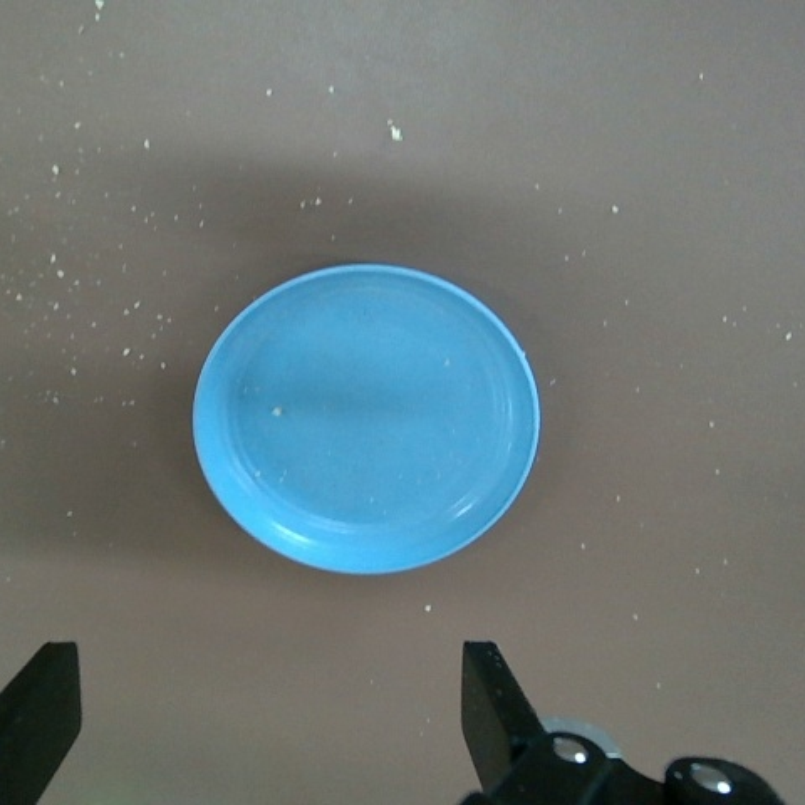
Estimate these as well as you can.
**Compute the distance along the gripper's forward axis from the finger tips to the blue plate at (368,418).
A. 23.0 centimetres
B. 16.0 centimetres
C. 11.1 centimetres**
A

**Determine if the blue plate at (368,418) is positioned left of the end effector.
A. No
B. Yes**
A

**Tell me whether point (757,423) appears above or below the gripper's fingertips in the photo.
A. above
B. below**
A

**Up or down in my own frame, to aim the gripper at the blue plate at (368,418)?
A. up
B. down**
A

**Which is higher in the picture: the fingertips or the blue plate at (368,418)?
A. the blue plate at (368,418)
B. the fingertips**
A

